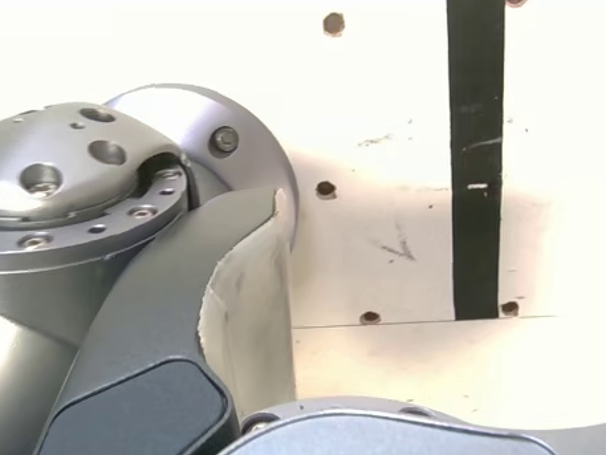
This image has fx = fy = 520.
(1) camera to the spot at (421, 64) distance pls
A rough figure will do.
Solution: 20 cm
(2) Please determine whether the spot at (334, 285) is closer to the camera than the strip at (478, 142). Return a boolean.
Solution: false
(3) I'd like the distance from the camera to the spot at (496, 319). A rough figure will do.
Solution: 25 cm
